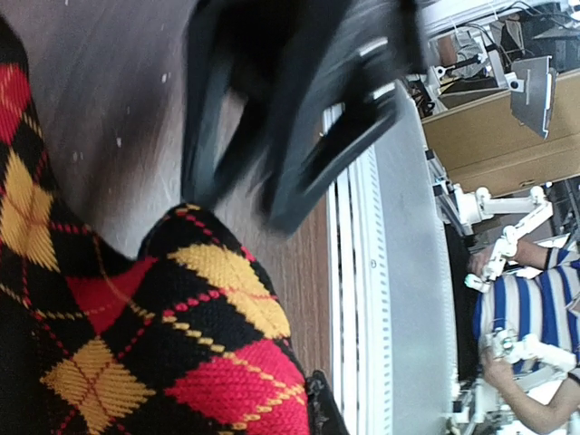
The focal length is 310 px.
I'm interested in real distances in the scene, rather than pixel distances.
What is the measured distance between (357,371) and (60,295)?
0.267m

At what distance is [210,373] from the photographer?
63 millimetres

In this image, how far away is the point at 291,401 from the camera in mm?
67

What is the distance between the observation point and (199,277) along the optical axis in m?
0.081

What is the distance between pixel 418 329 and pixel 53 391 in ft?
1.514

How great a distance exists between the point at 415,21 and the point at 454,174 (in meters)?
2.628

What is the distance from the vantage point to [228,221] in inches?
7.70

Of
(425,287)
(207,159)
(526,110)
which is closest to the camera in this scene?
(207,159)

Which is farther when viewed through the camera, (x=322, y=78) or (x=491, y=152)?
(x=491, y=152)

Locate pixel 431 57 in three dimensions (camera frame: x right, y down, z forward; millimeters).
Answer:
(52, -66, 99)

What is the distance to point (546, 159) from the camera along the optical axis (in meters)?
1.876

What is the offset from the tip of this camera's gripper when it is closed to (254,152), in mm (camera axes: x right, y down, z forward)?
(-19, -83, 27)

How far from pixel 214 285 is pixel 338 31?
77 mm

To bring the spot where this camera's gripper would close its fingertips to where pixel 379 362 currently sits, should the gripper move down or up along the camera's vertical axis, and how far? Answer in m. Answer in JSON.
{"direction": "down", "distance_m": 0.098}

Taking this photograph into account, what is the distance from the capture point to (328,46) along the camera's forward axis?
70mm

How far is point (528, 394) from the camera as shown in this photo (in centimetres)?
63.7

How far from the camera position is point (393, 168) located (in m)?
0.497

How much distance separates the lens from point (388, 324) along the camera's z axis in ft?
1.133

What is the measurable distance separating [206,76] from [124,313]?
0.080m

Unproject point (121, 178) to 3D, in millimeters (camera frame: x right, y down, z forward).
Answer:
(-93, -25, 142)

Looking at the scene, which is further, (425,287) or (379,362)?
(425,287)

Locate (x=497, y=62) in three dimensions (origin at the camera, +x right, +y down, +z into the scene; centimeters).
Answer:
(53.0, -43.5, 61.4)

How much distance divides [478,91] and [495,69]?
2.168 m

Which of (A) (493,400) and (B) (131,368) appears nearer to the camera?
(B) (131,368)

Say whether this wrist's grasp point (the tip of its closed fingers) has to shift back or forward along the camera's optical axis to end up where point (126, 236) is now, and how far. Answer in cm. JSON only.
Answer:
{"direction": "forward", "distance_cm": 4.5}

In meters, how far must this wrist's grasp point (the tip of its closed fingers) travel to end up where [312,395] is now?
0.020

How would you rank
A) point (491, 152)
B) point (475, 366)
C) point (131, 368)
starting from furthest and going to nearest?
point (491, 152)
point (475, 366)
point (131, 368)
